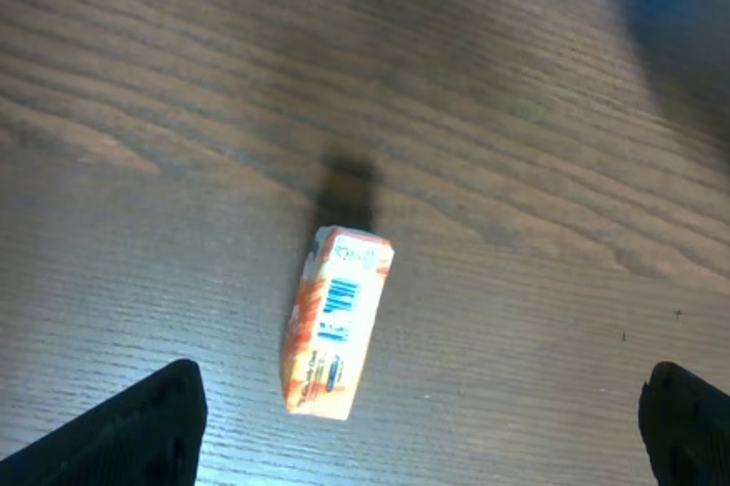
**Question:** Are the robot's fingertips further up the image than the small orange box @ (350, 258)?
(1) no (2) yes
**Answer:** 1

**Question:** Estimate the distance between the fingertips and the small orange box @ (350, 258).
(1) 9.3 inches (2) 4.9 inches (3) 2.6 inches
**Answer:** 2

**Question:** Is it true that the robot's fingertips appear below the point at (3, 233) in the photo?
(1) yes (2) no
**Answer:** 1

